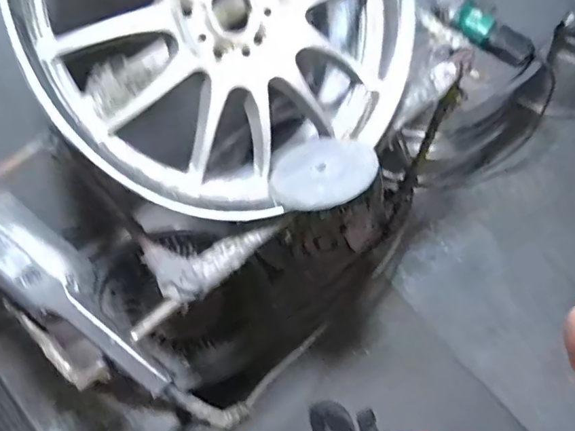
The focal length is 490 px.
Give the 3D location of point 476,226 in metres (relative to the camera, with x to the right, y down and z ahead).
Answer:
(0.537, 0.036, 1.393)

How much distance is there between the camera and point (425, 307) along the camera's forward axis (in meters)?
1.33

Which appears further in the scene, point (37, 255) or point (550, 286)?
point (550, 286)

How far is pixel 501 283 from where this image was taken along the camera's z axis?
1.35 meters

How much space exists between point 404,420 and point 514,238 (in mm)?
600

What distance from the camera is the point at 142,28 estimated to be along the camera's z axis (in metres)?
0.58

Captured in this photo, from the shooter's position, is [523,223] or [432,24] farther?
[523,223]

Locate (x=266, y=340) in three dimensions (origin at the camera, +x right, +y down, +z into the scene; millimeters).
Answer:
(-50, 301, 1148)

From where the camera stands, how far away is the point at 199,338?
1069 mm

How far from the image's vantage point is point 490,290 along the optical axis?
134.8cm

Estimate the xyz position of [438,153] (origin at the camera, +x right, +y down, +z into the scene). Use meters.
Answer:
(0.413, -0.162, 1.362)

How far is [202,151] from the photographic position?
2.021 ft

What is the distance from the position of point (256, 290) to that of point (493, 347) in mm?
670

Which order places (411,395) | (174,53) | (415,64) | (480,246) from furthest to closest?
(480,246), (411,395), (415,64), (174,53)

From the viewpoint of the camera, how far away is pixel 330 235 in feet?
3.71

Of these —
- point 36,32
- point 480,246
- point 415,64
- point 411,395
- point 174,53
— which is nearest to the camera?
point 36,32

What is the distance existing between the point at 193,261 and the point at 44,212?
1.685 feet

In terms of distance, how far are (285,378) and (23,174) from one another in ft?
2.45

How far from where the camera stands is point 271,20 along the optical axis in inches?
25.42

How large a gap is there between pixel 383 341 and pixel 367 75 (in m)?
0.78

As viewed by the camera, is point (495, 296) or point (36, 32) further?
point (495, 296)

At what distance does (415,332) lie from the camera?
4.258 feet

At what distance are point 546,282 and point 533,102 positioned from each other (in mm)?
522
